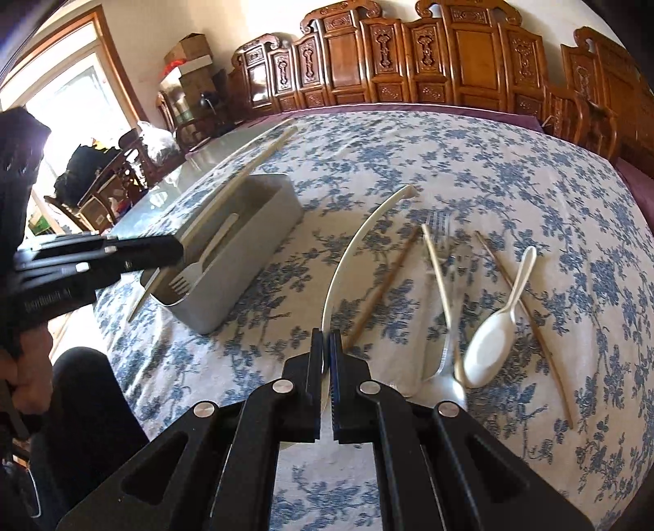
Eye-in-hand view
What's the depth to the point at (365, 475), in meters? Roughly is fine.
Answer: Maybe 0.12 meters.
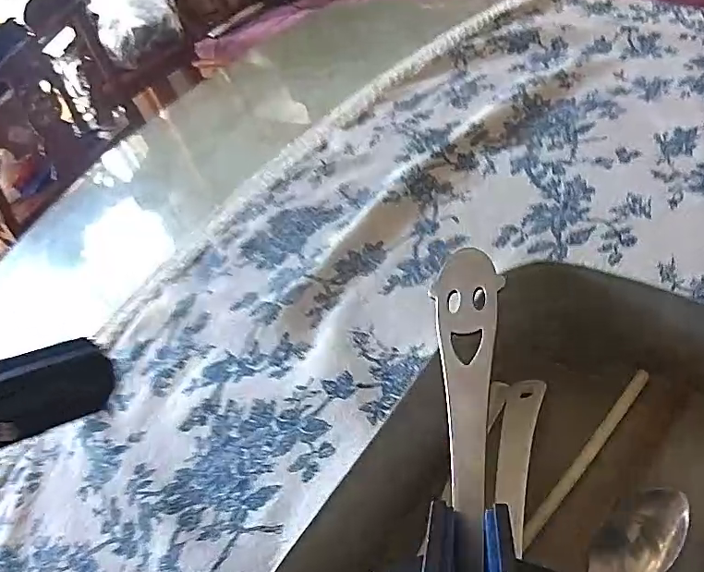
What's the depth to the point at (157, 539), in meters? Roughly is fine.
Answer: Maybe 0.25 meters.
